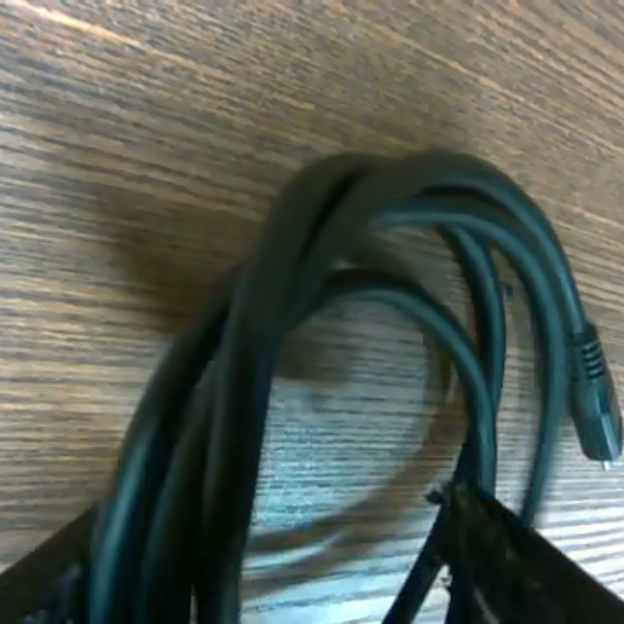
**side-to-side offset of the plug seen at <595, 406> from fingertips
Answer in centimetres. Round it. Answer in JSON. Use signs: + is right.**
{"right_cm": 7}

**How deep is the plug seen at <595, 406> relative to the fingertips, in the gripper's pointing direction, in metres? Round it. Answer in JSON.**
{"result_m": 0.04}

